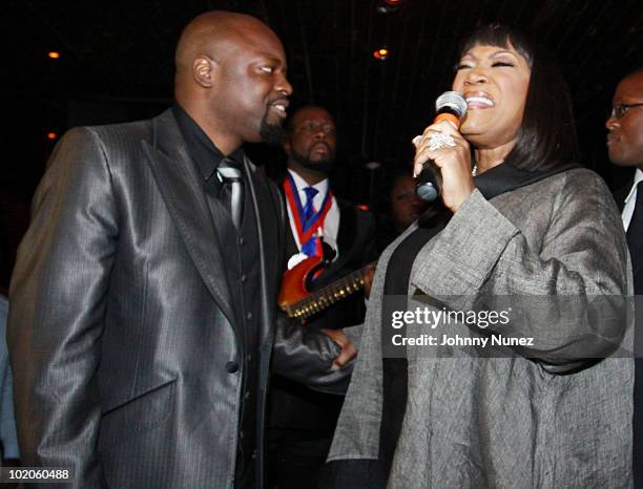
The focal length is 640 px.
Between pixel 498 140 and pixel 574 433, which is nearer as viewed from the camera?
pixel 574 433

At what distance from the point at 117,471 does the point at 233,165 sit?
0.99 m

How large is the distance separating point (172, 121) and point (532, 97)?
1083 mm

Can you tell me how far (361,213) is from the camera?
4.25m

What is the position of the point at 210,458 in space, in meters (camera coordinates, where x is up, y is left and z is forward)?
(-0.57, 0.30, 1.71)

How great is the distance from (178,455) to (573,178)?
1237 mm

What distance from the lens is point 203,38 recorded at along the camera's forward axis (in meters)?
2.22

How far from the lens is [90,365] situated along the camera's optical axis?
5.37 ft

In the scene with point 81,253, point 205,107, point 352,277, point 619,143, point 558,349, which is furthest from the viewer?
point 352,277

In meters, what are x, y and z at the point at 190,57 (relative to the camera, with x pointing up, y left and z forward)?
(0.64, 0.45, 2.20)

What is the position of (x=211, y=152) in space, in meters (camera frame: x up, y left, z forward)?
(0.30, 0.35, 2.07)

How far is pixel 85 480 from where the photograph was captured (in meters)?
1.56

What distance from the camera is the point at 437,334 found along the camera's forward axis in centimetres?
164

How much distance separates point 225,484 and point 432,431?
58 centimetres

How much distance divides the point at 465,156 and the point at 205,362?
88cm

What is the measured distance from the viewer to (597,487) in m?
1.43

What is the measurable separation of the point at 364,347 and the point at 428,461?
494 mm

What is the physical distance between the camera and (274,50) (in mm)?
2254

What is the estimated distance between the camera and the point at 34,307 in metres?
1.62

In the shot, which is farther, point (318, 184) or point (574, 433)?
point (318, 184)

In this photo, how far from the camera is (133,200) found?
1.75 m

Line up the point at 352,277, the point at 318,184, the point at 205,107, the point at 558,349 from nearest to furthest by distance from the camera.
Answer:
1. the point at 558,349
2. the point at 205,107
3. the point at 352,277
4. the point at 318,184

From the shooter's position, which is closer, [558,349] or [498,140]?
[558,349]
